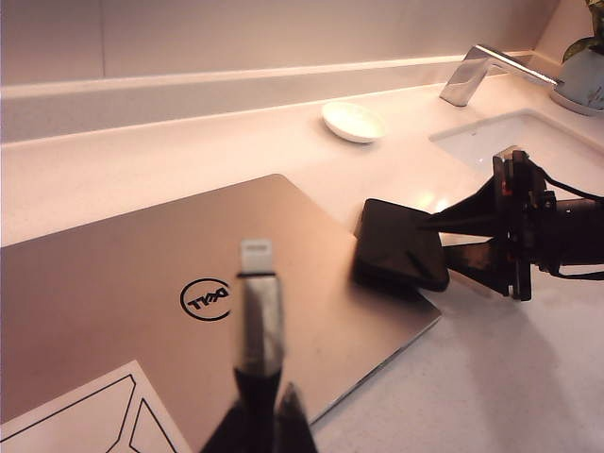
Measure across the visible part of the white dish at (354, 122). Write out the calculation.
Real span ~ 9.9 cm
Opposite edges: (321, 115), (383, 130)
Span in pixels = sqrt((383 - 321)**2 + (130 - 115)**2) = 64 px
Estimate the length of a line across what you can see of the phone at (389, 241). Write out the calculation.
Real span ~ 8.5 cm
Opposite edges: (355, 233), (443, 255)
Span in pixels = sqrt((443 - 355)**2 + (255 - 233)**2) = 91 px
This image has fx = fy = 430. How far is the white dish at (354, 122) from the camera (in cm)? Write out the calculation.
Distance = focal length * real span / span in pixels = 430 * 9.9 / 64 = 66.5 cm
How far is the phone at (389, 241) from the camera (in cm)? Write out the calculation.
Distance = focal length * real span / span in pixels = 430 * 8.5 / 91 = 40.2 cm
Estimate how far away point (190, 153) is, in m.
0.495
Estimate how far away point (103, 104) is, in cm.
46.8
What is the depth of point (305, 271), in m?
0.364
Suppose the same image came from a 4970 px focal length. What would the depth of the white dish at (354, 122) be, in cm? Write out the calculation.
Distance = focal length * real span / span in pixels = 4970 * 9.9 / 64 = 768.8 cm
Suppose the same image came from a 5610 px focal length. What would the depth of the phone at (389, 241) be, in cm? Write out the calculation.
Distance = focal length * real span / span in pixels = 5610 * 8.5 / 91 = 524.0 cm
